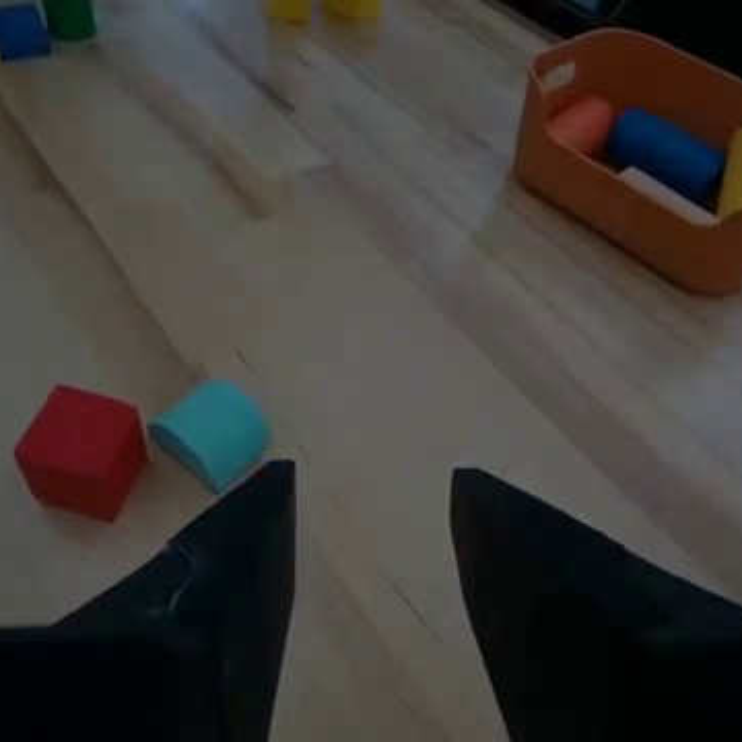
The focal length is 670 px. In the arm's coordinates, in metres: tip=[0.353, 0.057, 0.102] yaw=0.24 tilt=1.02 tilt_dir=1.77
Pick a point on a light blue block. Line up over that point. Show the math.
Light blue block: at (211, 431)
Spot straight below the gripper: (329, 680)
Gap right in the image ≈ -0.042 m
Gap up in the image ≈ 0.077 m
Image right, in the arm's axes = (cos(yaw), sin(yaw)) = (cos(0.24), sin(0.24)) = (0.971, 0.238)
Image up, in the arm's axes = (-sin(yaw), cos(yaw)) = (-0.238, 0.971)
Move = gap right · image right + gap up · image up = -0.042 · (0.971, 0.238) + 0.077 · (-0.238, 0.971) = (-0.059, 0.065) m
Target = tip + move = (0.353, 0.057) + (-0.059, 0.065) = (0.294, 0.122) m
Distance to move = √((-0.059)² + 0.065²) = 0.088 m
Already lined up (within 0.02 m)? 0.088 ≥ 0.02, so no
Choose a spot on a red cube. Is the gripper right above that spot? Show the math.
Red cube: at (81, 452)
Spot straight below the gripper: (329, 680)
Gap right in the image ≈ -0.081 m
Gap up in the image ≈ 0.058 m
Image right, in the arm's axes = (cos(yaw), sin(yaw)) = (cos(0.24), sin(0.24)) = (0.971, 0.238)
Image up, in the arm's axes = (-sin(yaw), cos(yaw)) = (-0.238, 0.971)
Move = gap right · image right + gap up · image up = -0.081 · (0.971, 0.238) + 0.058 · (-0.238, 0.971) = (-0.092, 0.037) m
Target = tip + move = (0.353, 0.057) + (-0.092, 0.037) = (0.261, 0.094) m
Distance to move = √((-0.092)² + 0.037²) = 0.099 m
Lined up (within 0.02 m)? 0.099 ≥ 0.02, so no
